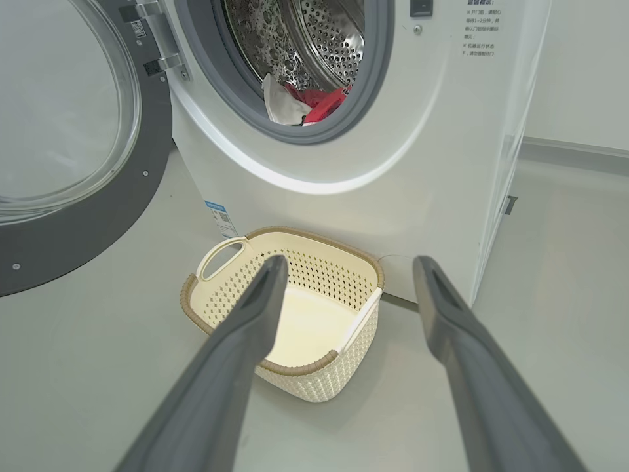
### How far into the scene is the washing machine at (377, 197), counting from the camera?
471 mm.

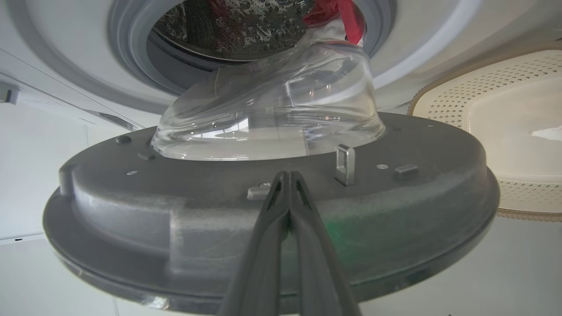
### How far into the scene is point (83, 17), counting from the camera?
176 mm.

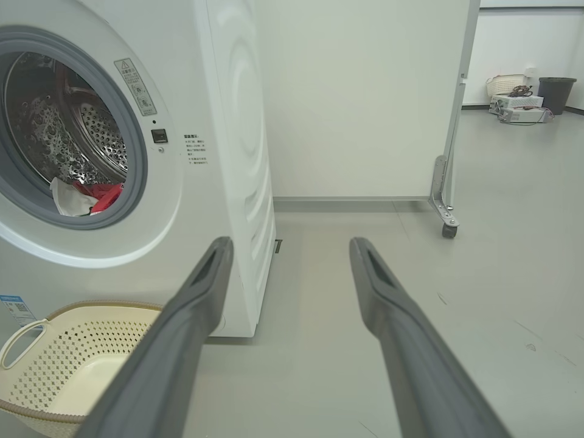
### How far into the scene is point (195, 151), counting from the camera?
452 mm.

